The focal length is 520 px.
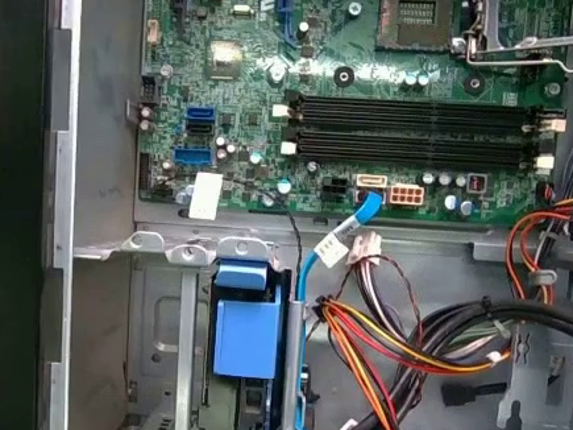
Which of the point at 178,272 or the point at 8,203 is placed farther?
the point at 178,272

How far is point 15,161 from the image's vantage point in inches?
6.24

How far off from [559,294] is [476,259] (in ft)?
0.165

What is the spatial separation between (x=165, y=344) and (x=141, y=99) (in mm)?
154

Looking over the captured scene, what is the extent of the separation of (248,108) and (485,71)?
13.9 cm

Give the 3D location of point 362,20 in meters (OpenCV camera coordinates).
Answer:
(0.043, -0.112, 0.316)

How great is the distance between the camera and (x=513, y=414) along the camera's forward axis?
0.278 m

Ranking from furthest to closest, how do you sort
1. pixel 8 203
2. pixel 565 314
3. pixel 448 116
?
pixel 448 116
pixel 565 314
pixel 8 203

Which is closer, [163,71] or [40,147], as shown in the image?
[40,147]

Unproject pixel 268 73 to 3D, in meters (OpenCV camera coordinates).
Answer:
(-0.012, -0.083, 0.316)

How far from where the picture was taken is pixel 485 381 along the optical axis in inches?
12.94

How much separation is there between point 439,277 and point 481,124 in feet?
0.304

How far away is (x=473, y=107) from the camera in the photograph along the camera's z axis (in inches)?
12.25

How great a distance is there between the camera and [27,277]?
0.159 metres

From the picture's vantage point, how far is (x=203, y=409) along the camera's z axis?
0.589ft

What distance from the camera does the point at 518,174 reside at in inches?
12.49

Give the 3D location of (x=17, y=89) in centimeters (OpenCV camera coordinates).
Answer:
(-8.4, -3.9, 15.8)

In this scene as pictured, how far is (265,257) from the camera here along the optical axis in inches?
6.84

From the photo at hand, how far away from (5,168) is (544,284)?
263 mm

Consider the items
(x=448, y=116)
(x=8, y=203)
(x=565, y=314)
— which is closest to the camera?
(x=8, y=203)

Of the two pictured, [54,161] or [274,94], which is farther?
[274,94]

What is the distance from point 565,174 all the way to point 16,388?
0.299 metres

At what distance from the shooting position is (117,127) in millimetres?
284
